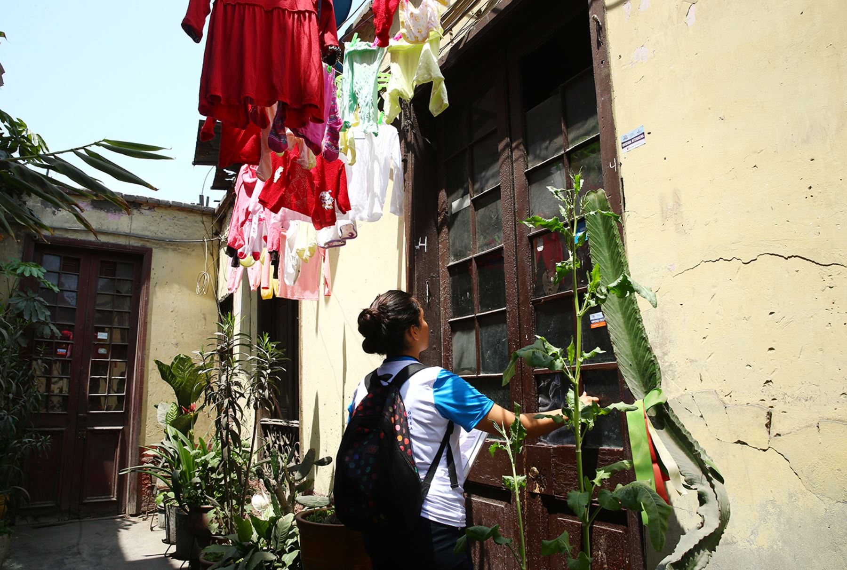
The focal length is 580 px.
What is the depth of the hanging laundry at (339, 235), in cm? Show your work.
Edge pixels: (317, 244), (356, 225)
Real size ≈ 29.0 cm
Size in pixels = sqrt((356 - 317)^2 + (244 - 225)^2) = 43 px
Depth = focal length * real size / size in pixels = 580 * 29.0 / 43 = 391.2 cm
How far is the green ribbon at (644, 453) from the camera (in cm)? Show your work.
Edge pixels: (658, 388), (660, 496)
Real size ≈ 30.1 cm
Size in pixels = sqrt((660 - 658)^2 + (496 - 388)^2) = 108 px
Depth = focal length * real size / size in pixels = 580 * 30.1 / 108 = 161.6 cm
